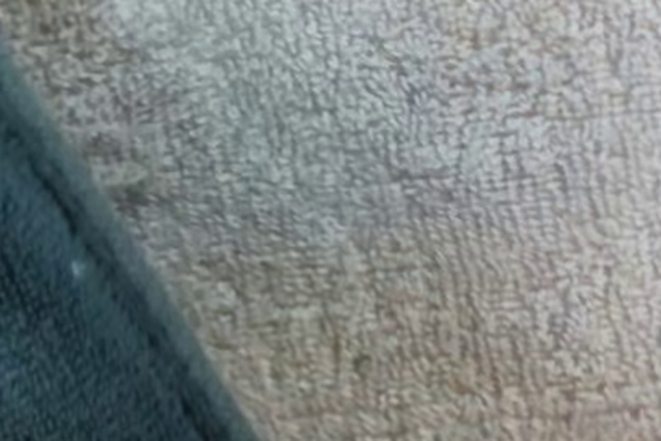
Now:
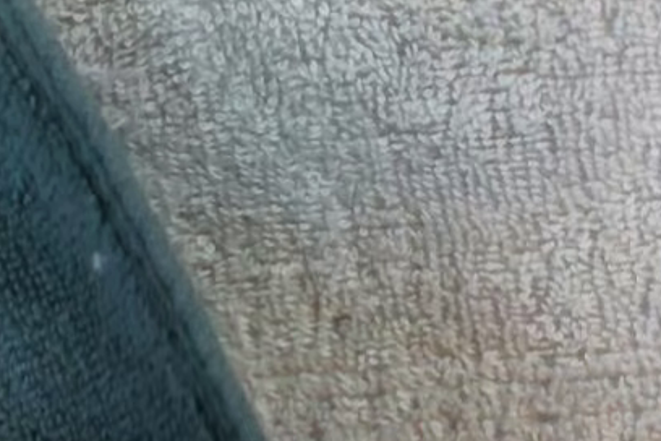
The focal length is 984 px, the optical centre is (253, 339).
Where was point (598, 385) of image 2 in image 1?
[619, 418]
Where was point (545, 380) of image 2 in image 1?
[565, 414]
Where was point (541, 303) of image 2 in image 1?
[559, 340]
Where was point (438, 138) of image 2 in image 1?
[450, 182]
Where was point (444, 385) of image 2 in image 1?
[465, 422]
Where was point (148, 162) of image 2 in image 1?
[167, 213]
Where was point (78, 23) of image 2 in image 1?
[97, 83]
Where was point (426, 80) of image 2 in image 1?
[436, 126]
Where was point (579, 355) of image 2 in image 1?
[598, 390]
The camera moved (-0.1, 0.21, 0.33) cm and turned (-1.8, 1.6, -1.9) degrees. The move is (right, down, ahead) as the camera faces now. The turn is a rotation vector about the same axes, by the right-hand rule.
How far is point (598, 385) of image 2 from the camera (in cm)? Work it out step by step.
Same point in image 1: (619, 418)
Lens distortion: small
With the camera's turn undone = (619, 418) rotated by (1.8, -1.6, 1.9) degrees = (585, 398)
Parallax in x = 585 - 598 = -13 px
Pixels from centre = 585 - 253 = 332 px
Depth = (focal length * move right - pixels from centre * move ahead) / parallax = (984 * (-0.1) - 332 * 0.33) / (-13) = (-98.4 - 109.56) / (-13) = -207.96 / (-13) = 16.0 cm
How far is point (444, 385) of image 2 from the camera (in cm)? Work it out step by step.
Same point in image 1: (465, 422)
Lens distortion: small
With the camera's turn undone = (465, 422) rotated by (1.8, -1.6, 1.9) degrees = (434, 397)
Parallax in y = 397 - 385 = 12 px
Pixels from centre = 397 - 339 = 58 px
Depth = (focal length * move down - pixels from centre * move ahead) / parallax = (984 * 0.21 - 58 * 0.33) / 12 = (206.64 - 19.14) / 12 = 187.5 / 12 = 15.6 cm
